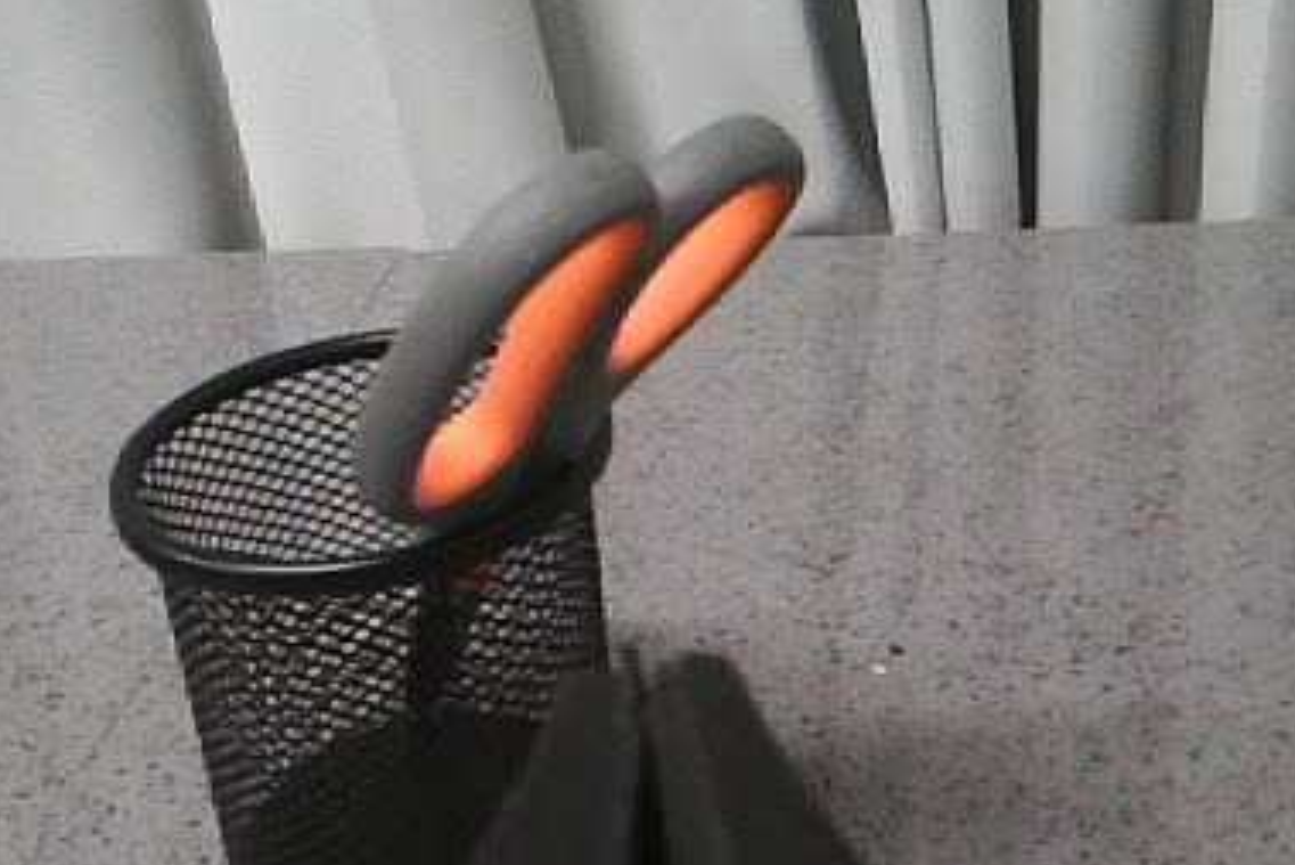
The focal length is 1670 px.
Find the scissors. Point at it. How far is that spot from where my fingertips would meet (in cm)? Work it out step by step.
Where the fingertips would meet: pixel (661, 791), depth ≈ 11.7 cm
Scissors: pixel (606, 254), depth ≈ 21.9 cm
Ahead = object depth - fingertip depth = 21.9 - 11.7 = 10.2 cm
Right of the fingertips ≈ -0.7 cm
Down from the fingertips ≈ -4.3 cm
Distance = sqrt(ahead^2 + right^2 + down^2) = sqrt(10.2^2 + (-0.7)^2 + (-4.3)^2) = 11.1 cm
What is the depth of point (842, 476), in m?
0.460
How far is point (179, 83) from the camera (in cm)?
65.0
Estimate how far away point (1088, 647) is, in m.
0.382
